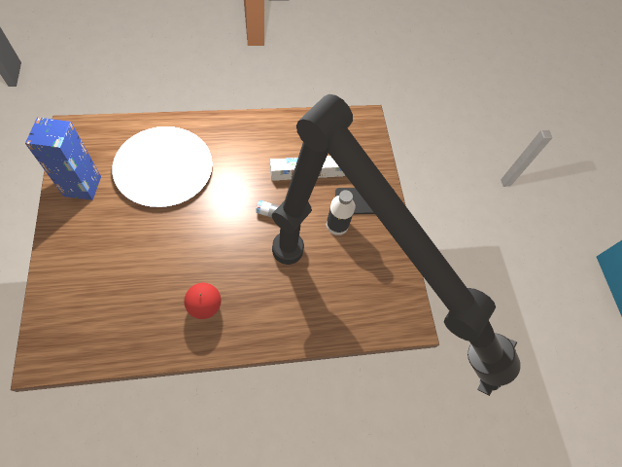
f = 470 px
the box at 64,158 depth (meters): 0.99
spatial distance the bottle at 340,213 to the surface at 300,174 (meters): 0.31
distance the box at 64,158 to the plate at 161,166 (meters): 0.25
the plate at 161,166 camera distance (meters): 1.20
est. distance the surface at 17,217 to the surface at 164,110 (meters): 0.87
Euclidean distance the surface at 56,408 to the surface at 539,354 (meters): 1.99
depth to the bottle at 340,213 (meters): 1.07
